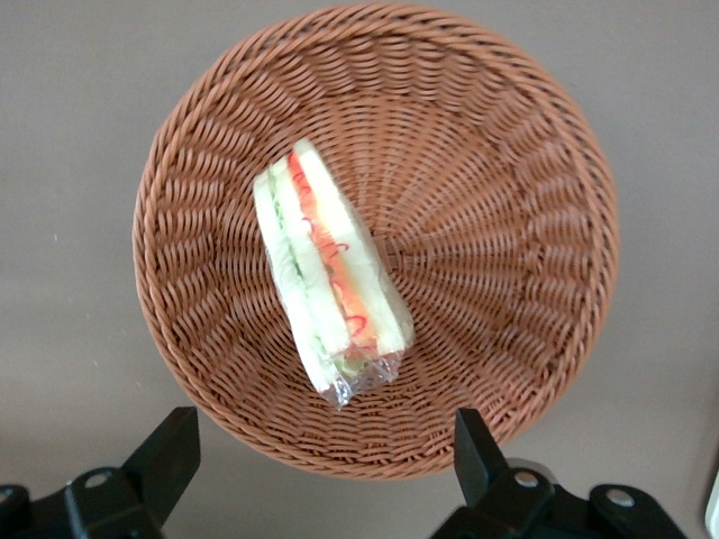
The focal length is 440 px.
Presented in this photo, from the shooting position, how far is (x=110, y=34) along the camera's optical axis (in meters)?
0.28

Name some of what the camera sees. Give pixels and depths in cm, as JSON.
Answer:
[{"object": "sandwich", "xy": [325, 275], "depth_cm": 21.9}]

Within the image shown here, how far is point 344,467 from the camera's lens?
293 millimetres

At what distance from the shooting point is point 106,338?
1.089 ft

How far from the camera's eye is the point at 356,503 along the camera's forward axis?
0.36 meters

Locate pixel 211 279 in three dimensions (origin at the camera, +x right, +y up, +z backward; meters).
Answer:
(-0.105, -0.003, -0.303)

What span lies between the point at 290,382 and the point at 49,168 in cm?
22.8

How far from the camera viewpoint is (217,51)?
287 mm

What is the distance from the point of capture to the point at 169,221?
26.5 centimetres

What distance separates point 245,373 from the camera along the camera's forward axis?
308mm

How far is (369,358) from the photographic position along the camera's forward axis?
0.20 meters

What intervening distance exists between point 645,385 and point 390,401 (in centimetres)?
19.9

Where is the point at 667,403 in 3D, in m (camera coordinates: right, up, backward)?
(0.239, -0.101, -0.339)

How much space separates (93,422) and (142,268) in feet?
0.56

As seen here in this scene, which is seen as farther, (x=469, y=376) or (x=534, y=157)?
(x=469, y=376)

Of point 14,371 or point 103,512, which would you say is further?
point 14,371

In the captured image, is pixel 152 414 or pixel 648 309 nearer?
pixel 648 309

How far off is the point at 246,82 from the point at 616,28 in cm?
23.8
